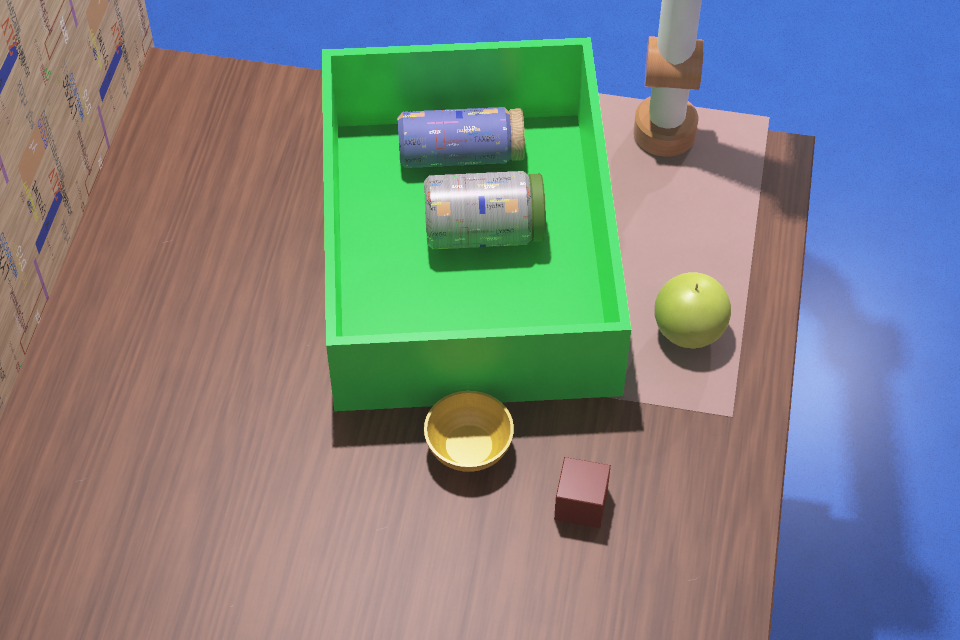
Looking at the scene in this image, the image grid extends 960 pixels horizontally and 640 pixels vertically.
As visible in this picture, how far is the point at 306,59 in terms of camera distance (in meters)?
3.09

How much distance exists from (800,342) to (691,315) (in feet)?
3.29

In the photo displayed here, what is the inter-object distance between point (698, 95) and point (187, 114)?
1261 millimetres

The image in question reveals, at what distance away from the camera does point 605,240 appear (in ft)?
5.90

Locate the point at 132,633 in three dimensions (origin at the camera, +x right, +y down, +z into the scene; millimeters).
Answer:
(-330, 298, 1643)

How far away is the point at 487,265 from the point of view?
1893 millimetres

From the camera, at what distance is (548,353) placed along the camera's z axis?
172.5 centimetres

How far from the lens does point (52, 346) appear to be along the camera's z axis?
6.019 ft

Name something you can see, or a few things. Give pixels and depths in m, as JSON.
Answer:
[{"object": "bowl", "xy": [468, 430], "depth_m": 1.770}]

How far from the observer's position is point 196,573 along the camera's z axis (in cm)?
167.9

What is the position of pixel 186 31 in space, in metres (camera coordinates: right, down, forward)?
(-0.532, -0.523, 3.134)

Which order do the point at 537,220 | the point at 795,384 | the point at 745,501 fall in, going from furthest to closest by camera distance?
1. the point at 795,384
2. the point at 537,220
3. the point at 745,501

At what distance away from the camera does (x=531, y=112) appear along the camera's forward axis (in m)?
2.01

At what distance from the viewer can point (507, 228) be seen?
6.085ft

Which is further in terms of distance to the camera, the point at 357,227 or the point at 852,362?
the point at 852,362

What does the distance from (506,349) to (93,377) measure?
1.455ft

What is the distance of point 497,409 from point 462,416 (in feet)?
0.13

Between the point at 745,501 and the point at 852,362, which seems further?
the point at 852,362
